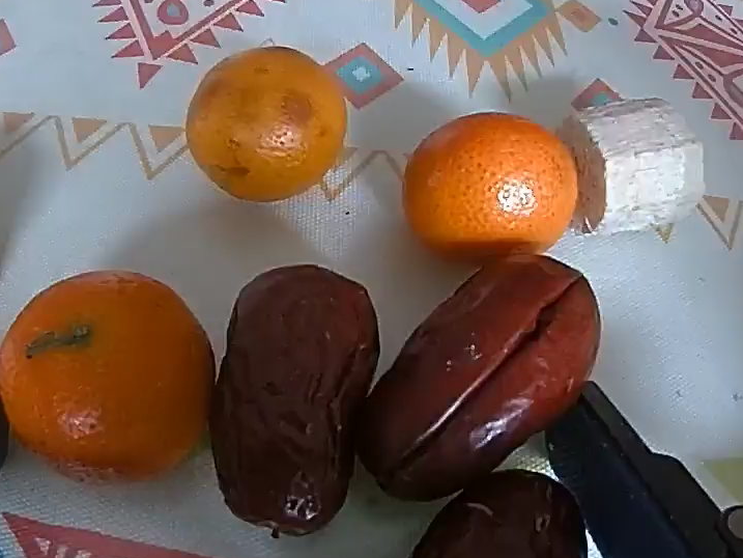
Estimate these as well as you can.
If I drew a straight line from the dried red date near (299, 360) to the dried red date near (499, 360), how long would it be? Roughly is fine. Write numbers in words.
Three centimetres
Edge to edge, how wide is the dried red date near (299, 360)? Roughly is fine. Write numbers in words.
Two centimetres
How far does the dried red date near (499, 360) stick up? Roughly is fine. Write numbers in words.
Three centimetres
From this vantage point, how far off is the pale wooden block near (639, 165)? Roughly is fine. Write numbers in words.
Twelve centimetres
